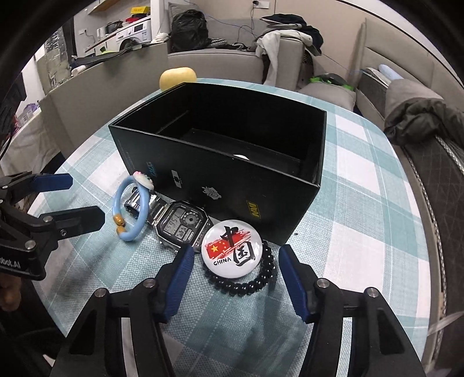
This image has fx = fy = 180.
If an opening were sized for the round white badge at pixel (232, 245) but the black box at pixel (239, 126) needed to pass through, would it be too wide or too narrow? Too narrow
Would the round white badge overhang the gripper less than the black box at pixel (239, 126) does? Yes
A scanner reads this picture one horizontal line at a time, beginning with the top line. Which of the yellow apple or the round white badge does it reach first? The yellow apple
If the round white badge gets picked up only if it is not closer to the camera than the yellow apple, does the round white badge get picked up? No
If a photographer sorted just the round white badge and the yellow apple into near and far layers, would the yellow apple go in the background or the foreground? The background
